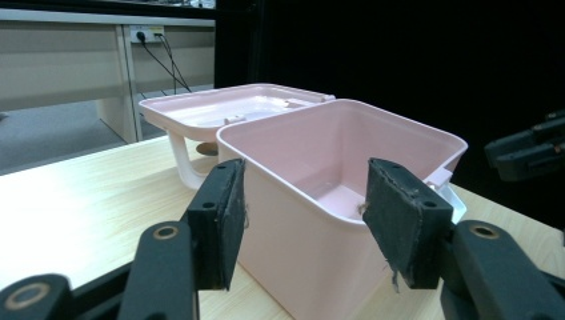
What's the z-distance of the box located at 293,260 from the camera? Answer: 21.6 centimeters
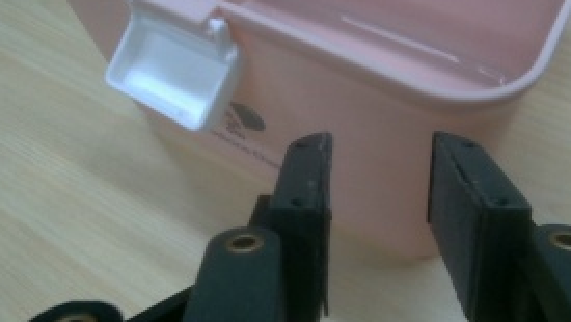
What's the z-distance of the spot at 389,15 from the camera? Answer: 30.7 centimeters
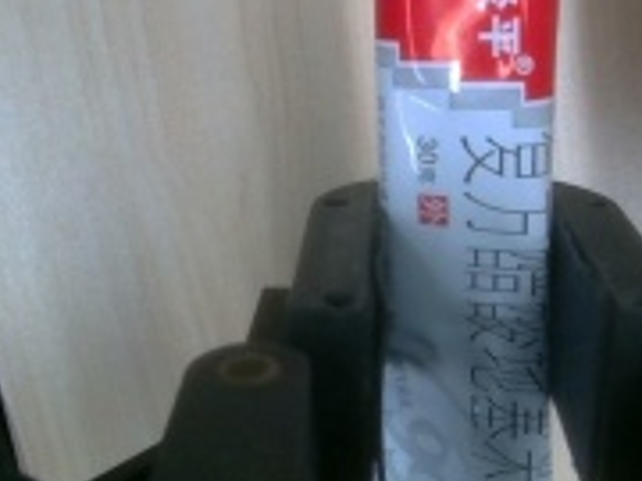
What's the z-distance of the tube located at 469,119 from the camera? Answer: 8.4 centimeters
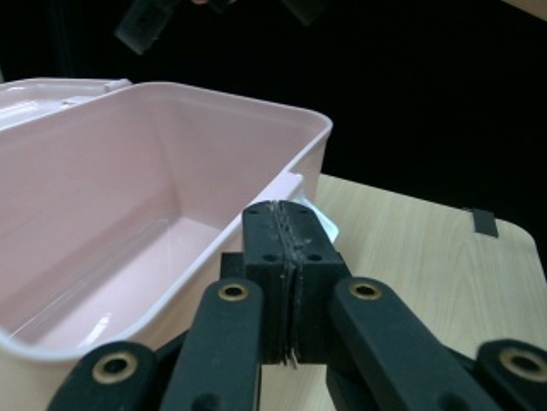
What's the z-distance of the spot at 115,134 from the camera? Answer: 27.4 centimeters
